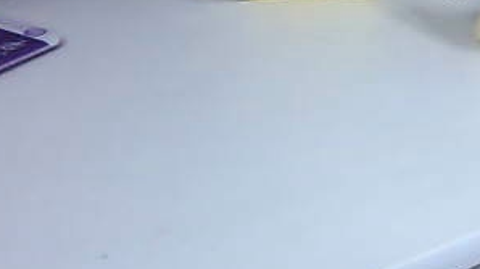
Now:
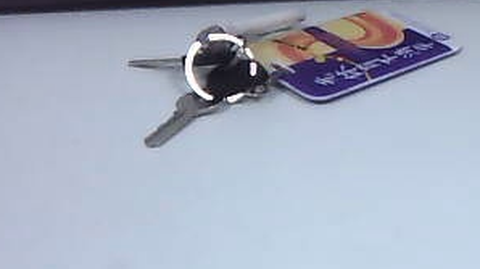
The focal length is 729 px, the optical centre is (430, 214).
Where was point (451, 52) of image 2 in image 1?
[49, 47]
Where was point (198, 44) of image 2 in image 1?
out of view
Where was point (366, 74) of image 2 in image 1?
out of view
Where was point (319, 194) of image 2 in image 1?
out of view
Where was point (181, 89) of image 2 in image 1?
out of view
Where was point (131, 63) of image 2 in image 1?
out of view
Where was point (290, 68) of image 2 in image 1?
out of view
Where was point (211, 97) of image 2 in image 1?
out of view
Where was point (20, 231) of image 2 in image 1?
out of view
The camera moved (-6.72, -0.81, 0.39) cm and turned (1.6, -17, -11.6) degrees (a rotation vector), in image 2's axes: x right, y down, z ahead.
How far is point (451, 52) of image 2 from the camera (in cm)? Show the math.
In image 1: (49, 47)
Lens distortion: small
With the camera's turn undone = (49, 47) rotated by (-1.6, 17, 11.6) degrees = (328, 37)
Shift in x = 328 - 451 = -123 px
Pixels from centre = 328 - 430 = -102 px
Depth = (focal length * move right - pixels from centre * move ahead) / shift = (729 * (-6.72) - (-102) * 0.39) / (-123) = (-4898.88 - (-39.78)) / (-123) = -4859.1 / (-123) = 39.5 cm
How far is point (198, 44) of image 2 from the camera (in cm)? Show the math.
In image 1: out of view, so can't triangulate
Depth by eye ~ 34.0 cm
